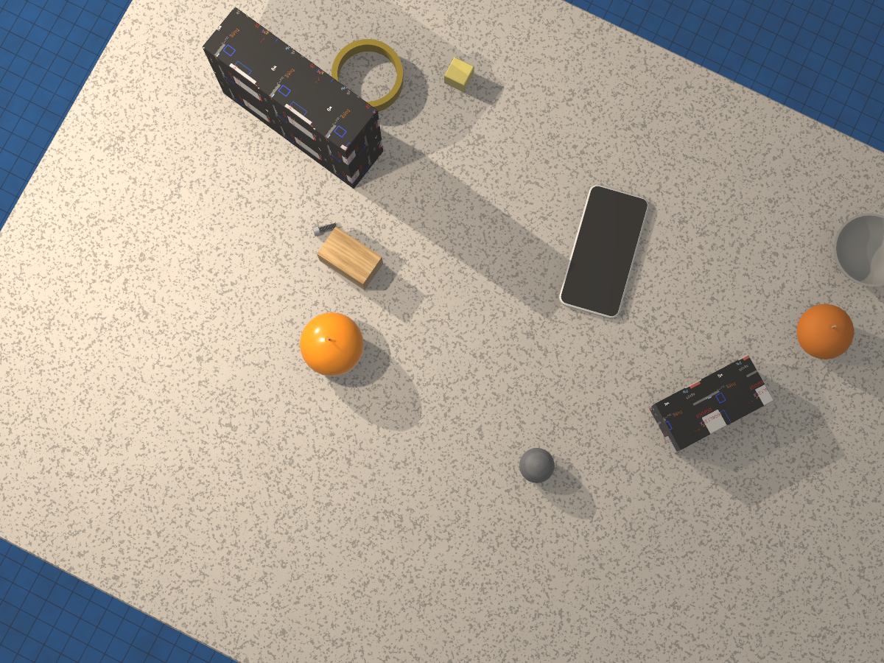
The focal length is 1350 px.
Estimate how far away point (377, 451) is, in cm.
166.9
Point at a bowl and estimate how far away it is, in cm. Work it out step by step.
Position in the image: (862, 249)
Opposite edges: (858, 214), (858, 283)
Span in the image = 283 − 214 = 69 px
True span ≈ 8.7 cm
Depth = focal length × true span ÷ span in the image = 1350 × 8.7 ÷ 69 = 170.2 cm
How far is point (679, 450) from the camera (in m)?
1.628
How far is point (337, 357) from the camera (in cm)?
162.1
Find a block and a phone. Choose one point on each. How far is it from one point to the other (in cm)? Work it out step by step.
Block: at (350, 258), depth ≈ 166.7 cm
Phone: at (603, 251), depth ≈ 170.3 cm
Offset across the image ≈ 31.6 cm
Depth offset = 170.3 − 166.7 = 3.6 cm
Distance = √(offset across the image² + depth offset²) = √(31.6² + 3.6²) = 31.8 cm
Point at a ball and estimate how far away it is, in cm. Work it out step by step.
Position in the image: (536, 465)
Opposite edges: (519, 465), (554, 465)
Span in the image = 554 − 519 = 35 px
True span ≈ 4.2 cm
Depth = focal length × true span ÷ span in the image = 1350 × 4.2 ÷ 35 = 162.0 cm
